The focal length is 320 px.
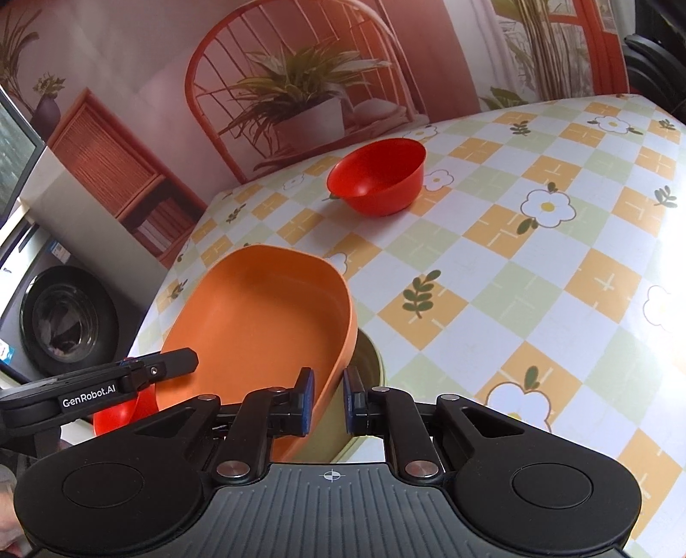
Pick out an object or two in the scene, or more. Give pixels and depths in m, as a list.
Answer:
- washing machine (64, 326): 1.106 m
- olive plate (370, 368): 0.213 m
- red bowl (377, 176): 0.381 m

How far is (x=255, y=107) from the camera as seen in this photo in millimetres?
537

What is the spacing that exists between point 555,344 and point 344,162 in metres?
0.310

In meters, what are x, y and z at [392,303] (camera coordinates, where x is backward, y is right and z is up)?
(-0.279, 0.056, -0.003)

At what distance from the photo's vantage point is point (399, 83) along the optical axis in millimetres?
501

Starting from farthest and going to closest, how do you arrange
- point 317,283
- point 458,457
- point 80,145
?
point 80,145 > point 317,283 > point 458,457

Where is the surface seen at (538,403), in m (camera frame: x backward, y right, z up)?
(-0.172, 0.140, -0.069)

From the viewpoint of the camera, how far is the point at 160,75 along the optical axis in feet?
1.436

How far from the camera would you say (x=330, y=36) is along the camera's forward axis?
1.386 ft

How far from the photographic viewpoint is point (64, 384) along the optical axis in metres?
0.119

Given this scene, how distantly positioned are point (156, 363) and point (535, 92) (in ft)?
2.463

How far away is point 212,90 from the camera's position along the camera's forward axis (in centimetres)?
48.8

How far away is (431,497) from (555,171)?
37.0cm

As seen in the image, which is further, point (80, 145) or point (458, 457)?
point (80, 145)

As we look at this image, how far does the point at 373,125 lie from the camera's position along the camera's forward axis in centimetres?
57.2

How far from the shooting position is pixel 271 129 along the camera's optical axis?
58.5 cm

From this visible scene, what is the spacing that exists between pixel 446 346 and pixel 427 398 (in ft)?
0.141

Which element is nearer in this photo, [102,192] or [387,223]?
[387,223]
